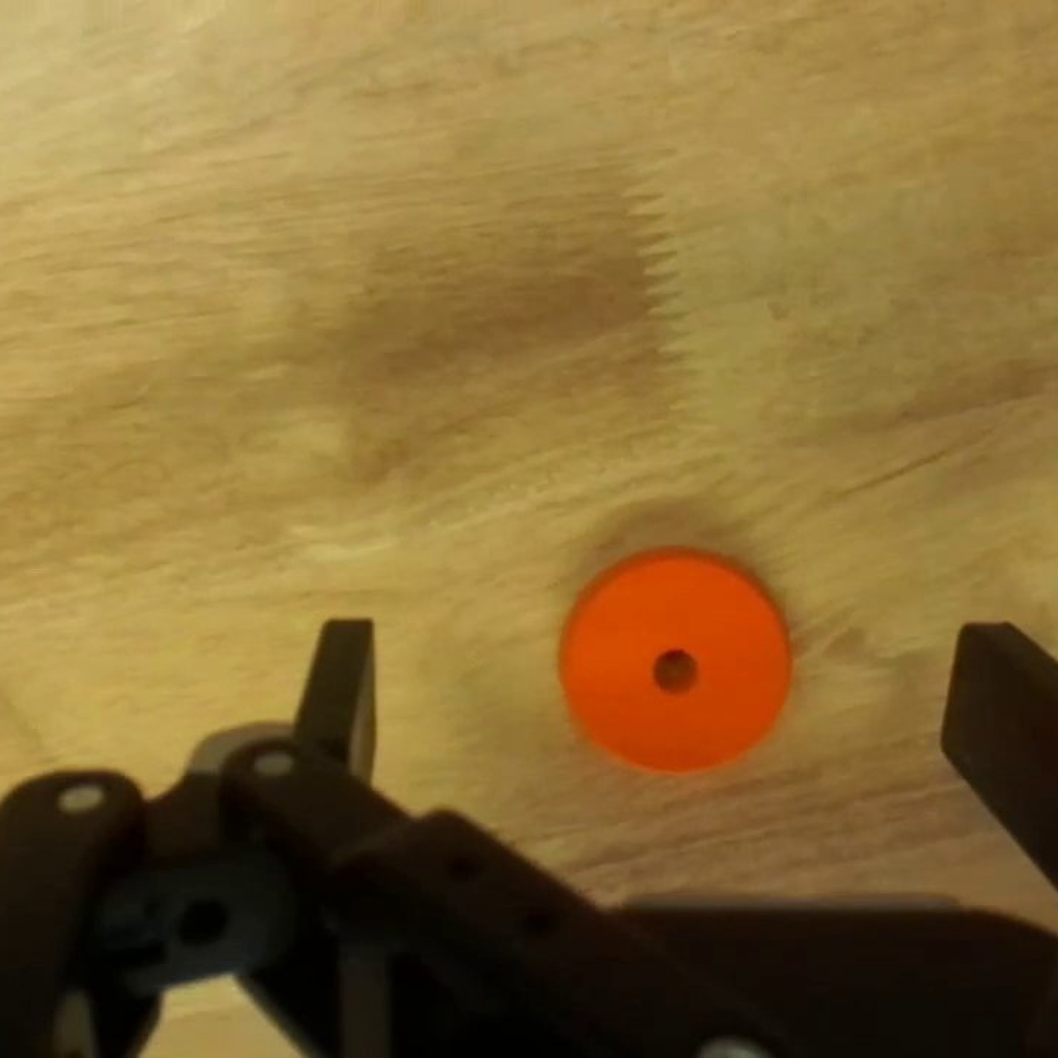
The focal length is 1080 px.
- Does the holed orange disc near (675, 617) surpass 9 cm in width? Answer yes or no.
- no
